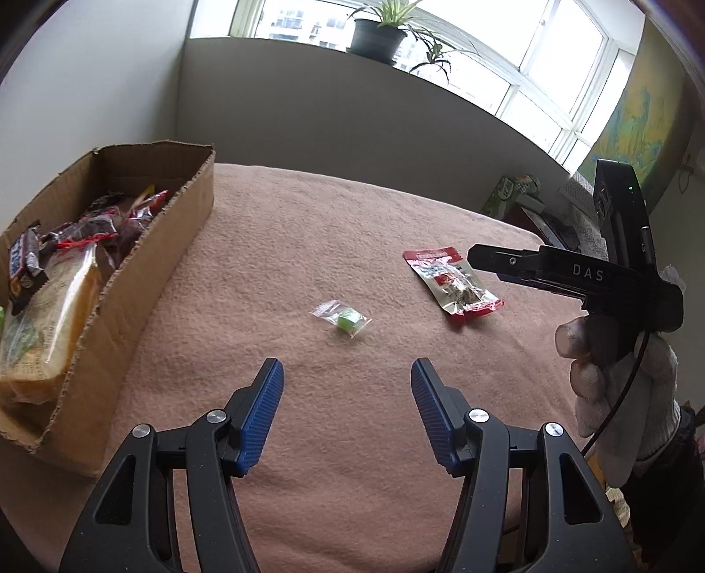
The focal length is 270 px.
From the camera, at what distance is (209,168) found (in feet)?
0.597

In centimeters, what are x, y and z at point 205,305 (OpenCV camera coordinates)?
(-9.8, 0.9, 16.9)

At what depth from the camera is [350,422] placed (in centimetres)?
14.9

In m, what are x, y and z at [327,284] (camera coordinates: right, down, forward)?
(-0.016, -0.007, 0.219)

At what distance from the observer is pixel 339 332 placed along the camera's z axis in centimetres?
19.1

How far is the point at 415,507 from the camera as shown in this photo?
0.393 ft

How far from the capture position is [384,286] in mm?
237

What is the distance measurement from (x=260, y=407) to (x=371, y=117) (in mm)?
782

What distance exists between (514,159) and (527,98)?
1.102 m

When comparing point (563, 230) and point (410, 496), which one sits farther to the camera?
point (563, 230)

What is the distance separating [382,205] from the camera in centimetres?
33.1

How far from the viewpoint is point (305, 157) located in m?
0.714

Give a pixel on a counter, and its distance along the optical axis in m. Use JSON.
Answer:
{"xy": [353, 229], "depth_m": 0.278}

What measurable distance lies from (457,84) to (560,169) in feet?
2.707

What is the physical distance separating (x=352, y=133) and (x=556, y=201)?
3.377 ft

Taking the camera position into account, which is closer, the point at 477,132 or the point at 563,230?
the point at 477,132

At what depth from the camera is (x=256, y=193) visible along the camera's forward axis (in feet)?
0.884

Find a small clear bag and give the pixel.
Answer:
(342, 317)

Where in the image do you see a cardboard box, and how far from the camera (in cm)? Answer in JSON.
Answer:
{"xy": [146, 281], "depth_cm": 12.9}

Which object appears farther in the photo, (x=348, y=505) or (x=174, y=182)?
(x=174, y=182)
